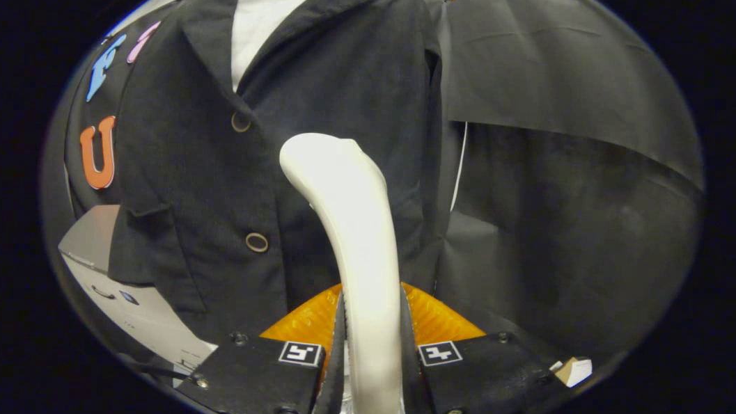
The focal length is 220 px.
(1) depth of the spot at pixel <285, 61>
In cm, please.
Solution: 15.0 centimetres
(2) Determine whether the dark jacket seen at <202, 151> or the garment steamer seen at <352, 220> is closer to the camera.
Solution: The garment steamer
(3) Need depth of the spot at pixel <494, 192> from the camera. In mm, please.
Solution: 667 millimetres
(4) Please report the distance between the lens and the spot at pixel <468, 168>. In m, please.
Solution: 0.756 metres
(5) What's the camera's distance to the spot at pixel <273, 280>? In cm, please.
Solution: 20.1 centimetres
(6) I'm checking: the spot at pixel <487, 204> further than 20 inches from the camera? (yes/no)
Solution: Yes
